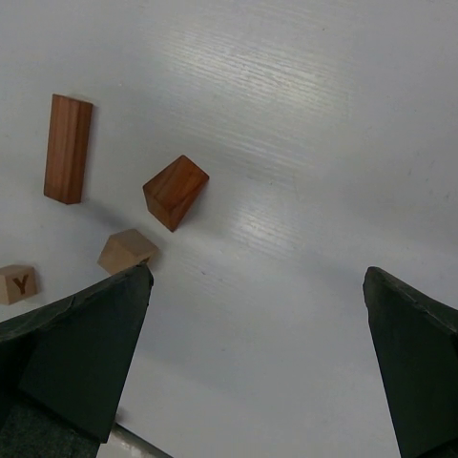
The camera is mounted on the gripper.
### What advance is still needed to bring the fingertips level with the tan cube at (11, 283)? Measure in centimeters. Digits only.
10.1

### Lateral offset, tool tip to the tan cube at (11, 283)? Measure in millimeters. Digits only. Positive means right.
-240

